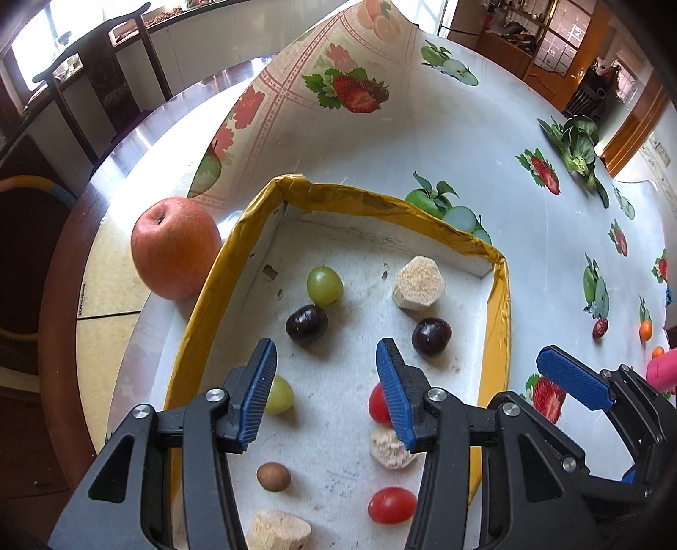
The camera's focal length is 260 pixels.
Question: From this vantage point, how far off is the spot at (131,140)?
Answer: 313 mm or so.

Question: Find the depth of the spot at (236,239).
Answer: It's 147 mm away.

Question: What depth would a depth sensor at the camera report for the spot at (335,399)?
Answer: It's roughly 161 mm from the lens.

